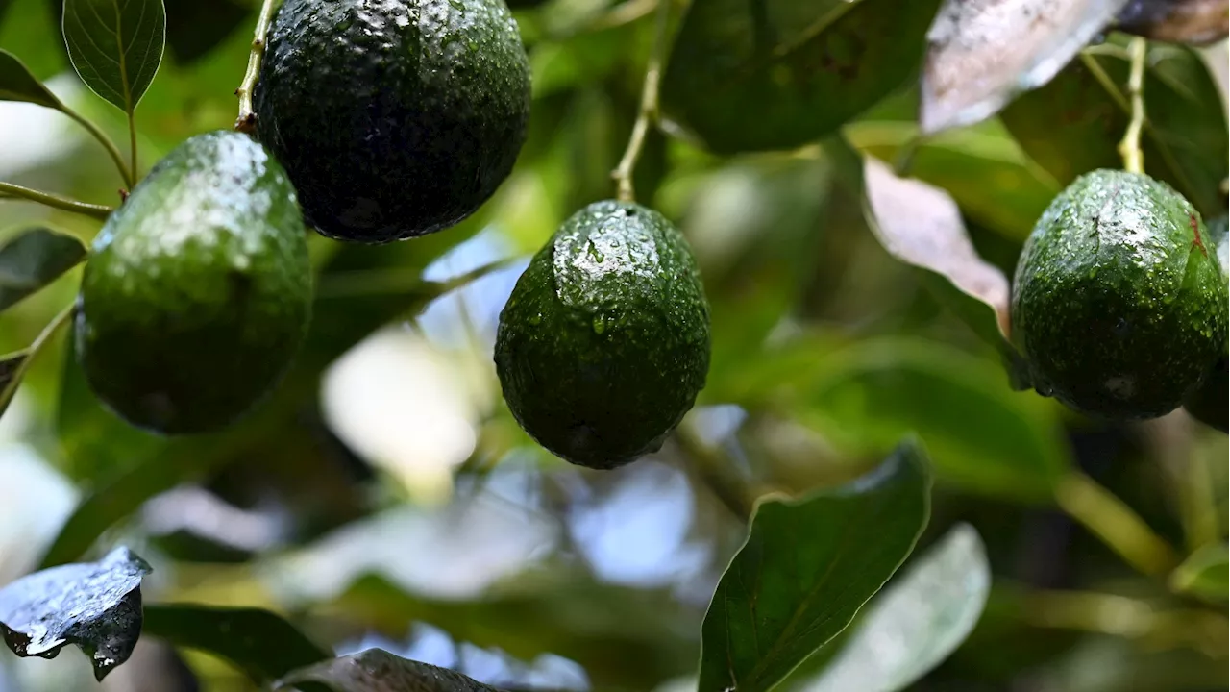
**How far into the scene is the avocado stem at (1137, 109), counting from the camera? A rough figure will do.**
From the look of it, the avocado stem at (1137, 109) is 72 cm from the camera.

**what depth is the ripe dark avocado at (197, 289) at
A rough figure will do.**
The depth of the ripe dark avocado at (197, 289) is 55 cm.

**depth from camera for the spot at (206, 272)
A rough figure will do.**
The depth at the spot at (206, 272) is 55 cm.

**What's the camera's distance to the spot at (859, 540)? A rough figure will do.**
The distance between the camera and the spot at (859, 540) comes out to 70 cm.

**Does the spot at (1109, 243) or the spot at (848, 77) sit farther from the camera?**
Comparing the spot at (848, 77) and the spot at (1109, 243), the more distant object is the spot at (848, 77).

